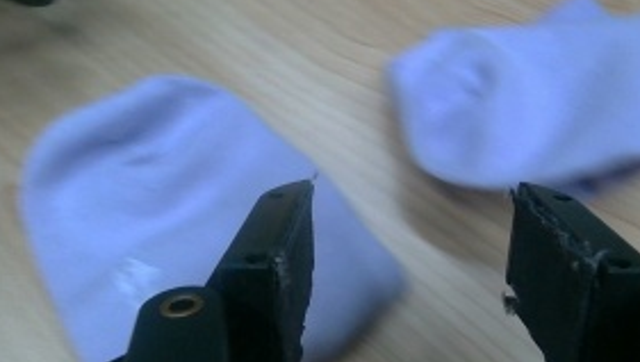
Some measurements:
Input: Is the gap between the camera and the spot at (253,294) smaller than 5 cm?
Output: no
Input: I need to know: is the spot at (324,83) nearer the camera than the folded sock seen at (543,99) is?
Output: no
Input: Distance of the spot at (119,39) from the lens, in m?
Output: Approximately 0.208 m.
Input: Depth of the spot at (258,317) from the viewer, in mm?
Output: Roughly 72 mm.
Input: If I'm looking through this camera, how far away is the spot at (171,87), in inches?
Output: 7.1 in.
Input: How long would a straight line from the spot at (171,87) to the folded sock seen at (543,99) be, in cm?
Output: Just about 12.7 cm.
